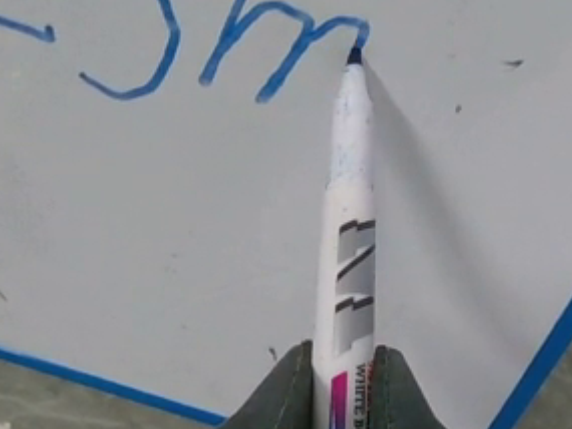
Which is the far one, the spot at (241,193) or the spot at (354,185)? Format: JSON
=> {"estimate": "spot at (241,193)"}
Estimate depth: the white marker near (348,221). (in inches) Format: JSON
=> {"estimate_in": 5.3}
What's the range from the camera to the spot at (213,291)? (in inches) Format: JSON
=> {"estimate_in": 8.5}
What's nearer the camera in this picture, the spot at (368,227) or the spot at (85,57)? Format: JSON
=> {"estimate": "spot at (368,227)"}
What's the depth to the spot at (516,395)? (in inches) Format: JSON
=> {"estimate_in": 8.2}
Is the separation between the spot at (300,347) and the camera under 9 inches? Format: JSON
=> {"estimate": true}
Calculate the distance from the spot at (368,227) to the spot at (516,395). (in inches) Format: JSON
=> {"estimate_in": 3.9}
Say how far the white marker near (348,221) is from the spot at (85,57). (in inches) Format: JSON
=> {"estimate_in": 3.1}
